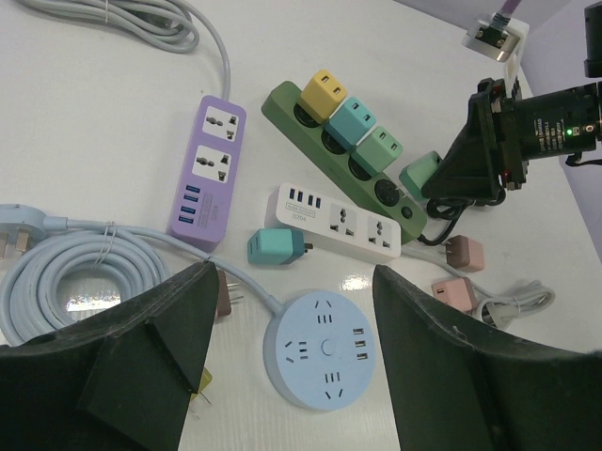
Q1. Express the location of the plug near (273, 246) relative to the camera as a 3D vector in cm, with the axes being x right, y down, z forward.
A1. -2.9, 1.6, 34.2

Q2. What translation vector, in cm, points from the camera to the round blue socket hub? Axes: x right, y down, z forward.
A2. 1.2, 10.5, 34.1

